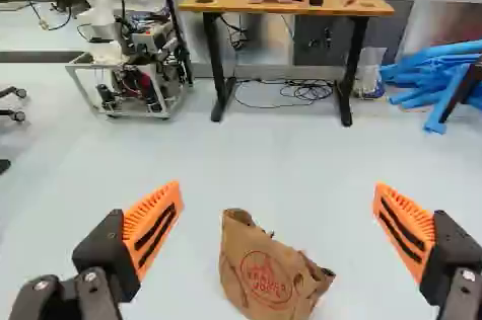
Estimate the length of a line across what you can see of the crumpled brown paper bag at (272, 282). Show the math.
Real size ≈ 33.5 cm
Edge pixels: (220, 245), (312, 310)
Size in pixels = √((312 − 220)² + (310 − 245)²) = 113 px
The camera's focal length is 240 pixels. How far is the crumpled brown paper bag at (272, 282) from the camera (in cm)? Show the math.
Distance from the camera = focal length × real size ÷ size in pixels = 240 × 33.5 ÷ 113 = 71.2 cm
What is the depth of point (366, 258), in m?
0.98
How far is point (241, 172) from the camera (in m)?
1.31
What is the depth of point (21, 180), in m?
1.28
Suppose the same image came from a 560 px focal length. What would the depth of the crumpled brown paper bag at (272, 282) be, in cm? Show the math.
Distance from the camera = focal length × real size ÷ size in pixels = 560 × 33.5 ÷ 113 = 166.0 cm
